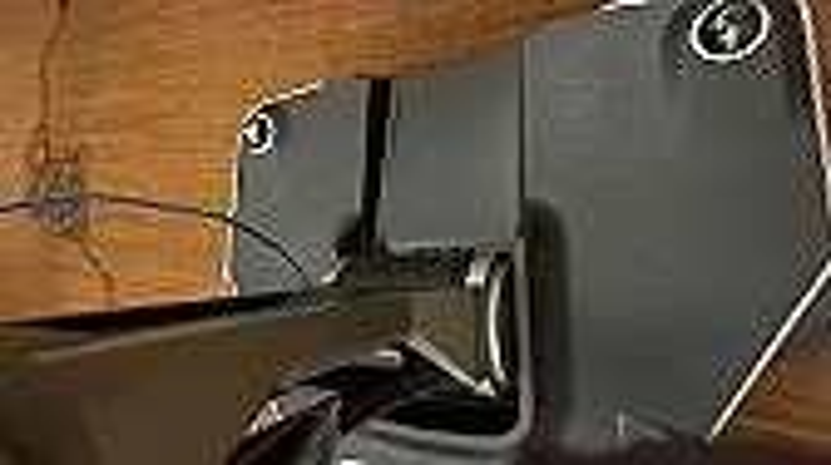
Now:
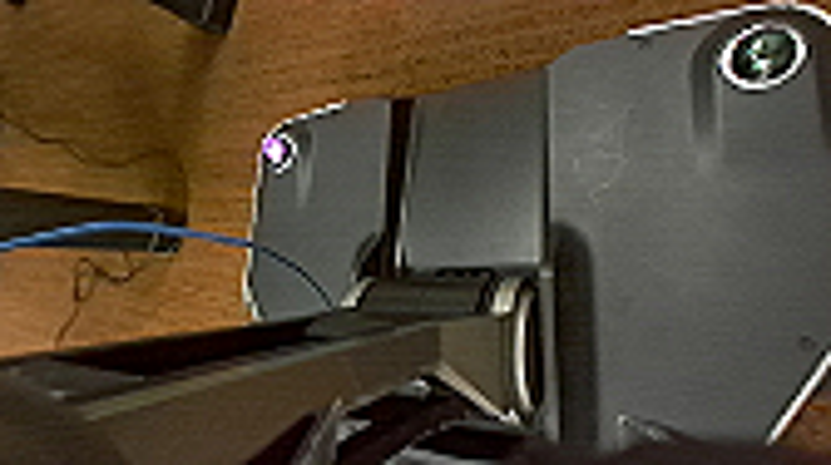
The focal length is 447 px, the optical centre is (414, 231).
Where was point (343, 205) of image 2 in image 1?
[323, 185]
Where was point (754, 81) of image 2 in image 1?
[721, 54]
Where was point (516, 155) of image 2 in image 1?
[494, 133]
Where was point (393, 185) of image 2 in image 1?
[372, 165]
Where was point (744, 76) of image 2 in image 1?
[711, 50]
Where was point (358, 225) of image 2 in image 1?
[338, 204]
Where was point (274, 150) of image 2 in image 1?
[254, 131]
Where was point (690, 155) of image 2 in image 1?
[660, 129]
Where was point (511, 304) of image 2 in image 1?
[486, 275]
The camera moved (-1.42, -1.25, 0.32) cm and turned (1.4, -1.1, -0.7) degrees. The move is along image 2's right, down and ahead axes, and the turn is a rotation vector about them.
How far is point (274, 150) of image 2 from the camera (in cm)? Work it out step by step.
Match in image 1: (254, 131)
Lens distortion: small
Without the rotation = (254, 131) rotated by (-1.4, 1.1, 0.7) degrees = (266, 141)
Parallax in y = 141 - 150 = -9 px, too small to triangulate
Depth by eye ~ 62.0 cm
